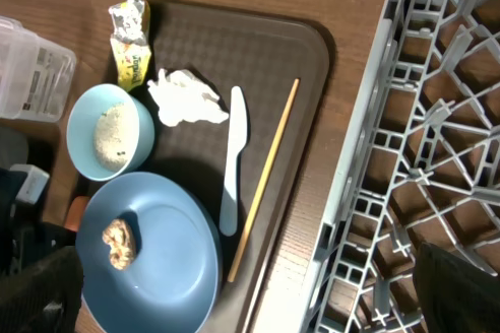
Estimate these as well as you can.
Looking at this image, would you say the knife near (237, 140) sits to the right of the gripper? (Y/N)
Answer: N
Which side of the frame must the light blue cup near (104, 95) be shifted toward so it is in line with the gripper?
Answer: right
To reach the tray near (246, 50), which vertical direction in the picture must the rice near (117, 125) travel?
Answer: up
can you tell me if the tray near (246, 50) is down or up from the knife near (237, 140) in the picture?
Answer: up
